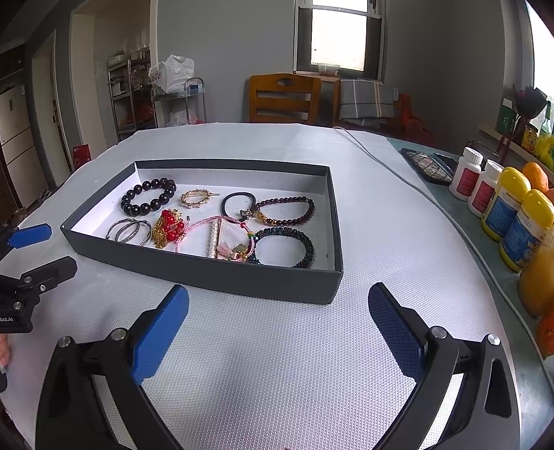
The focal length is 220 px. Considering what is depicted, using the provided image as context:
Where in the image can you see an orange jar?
[545,271]

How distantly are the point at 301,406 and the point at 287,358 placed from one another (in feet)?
0.117

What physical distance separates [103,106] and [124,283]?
2.634 metres

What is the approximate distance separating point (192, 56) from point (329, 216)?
1410mm

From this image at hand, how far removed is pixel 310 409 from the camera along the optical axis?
0.333ft

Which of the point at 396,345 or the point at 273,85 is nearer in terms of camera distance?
the point at 396,345

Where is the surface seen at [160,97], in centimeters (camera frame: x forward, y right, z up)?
(103.8, -69.2, 75.5)

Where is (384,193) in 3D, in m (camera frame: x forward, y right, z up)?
(0.302, 0.158, 0.047)

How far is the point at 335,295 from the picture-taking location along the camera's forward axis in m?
0.155

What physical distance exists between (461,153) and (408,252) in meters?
0.940

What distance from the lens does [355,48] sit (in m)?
0.980

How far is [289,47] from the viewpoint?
988mm

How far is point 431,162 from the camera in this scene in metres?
0.404

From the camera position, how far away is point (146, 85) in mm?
1773

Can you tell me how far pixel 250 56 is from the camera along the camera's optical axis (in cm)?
102.4

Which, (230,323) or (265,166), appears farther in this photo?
(265,166)

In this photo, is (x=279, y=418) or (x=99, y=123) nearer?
(x=279, y=418)

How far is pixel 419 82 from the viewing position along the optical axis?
86.5cm
